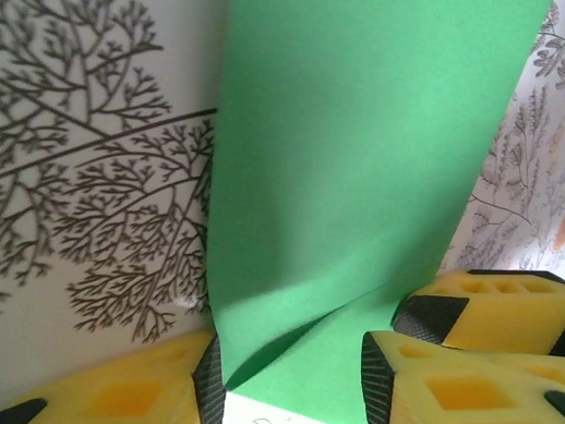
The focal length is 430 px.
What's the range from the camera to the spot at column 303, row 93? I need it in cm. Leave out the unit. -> 8.0
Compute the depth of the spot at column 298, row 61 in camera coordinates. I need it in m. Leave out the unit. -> 0.077
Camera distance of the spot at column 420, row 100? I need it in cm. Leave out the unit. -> 10.1
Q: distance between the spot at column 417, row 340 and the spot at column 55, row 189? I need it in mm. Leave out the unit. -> 69
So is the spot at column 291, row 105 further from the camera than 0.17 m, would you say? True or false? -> false
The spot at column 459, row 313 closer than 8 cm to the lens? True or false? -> false
